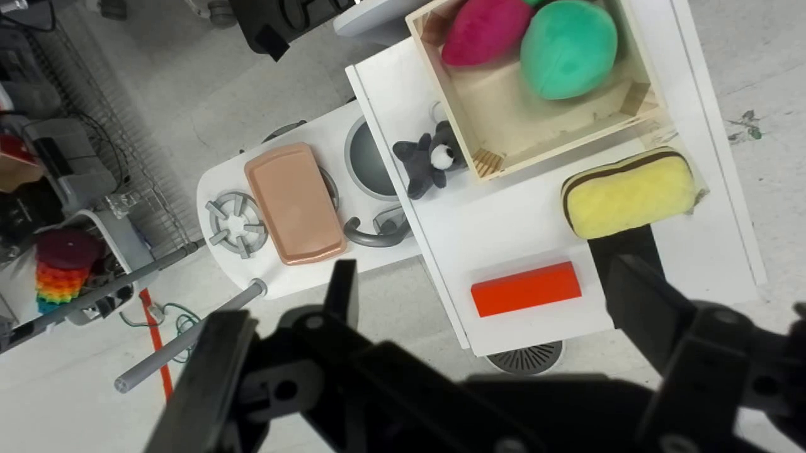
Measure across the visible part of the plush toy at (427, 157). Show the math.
Actual size ≈ 4.5 cm
Edge pixels: (419, 139), (441, 187)
Apparent size = √((441 − 419)² + (187 − 139)²) = 53 px
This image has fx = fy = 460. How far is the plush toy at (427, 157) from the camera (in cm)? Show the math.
Distance = focal length × actual size ÷ apparent size = 460 × 4.5 ÷ 53 = 39.1 cm
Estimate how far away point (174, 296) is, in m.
1.70
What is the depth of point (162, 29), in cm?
139.2
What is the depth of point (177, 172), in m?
1.52
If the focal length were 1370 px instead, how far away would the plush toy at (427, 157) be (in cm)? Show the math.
Distance = focal length × actual size ÷ apparent size = 1370 × 4.5 ÷ 53 = 116.3 cm
